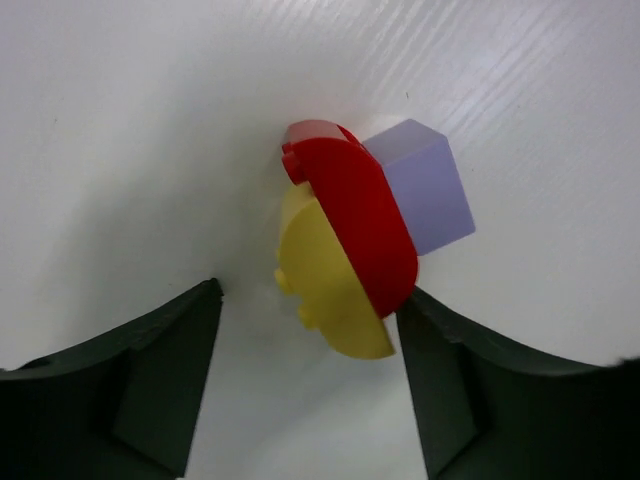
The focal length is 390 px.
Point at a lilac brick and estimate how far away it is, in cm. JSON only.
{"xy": [414, 155], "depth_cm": 10.7}
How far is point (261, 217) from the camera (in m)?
0.140
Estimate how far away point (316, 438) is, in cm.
19.3
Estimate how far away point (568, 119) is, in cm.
13.5
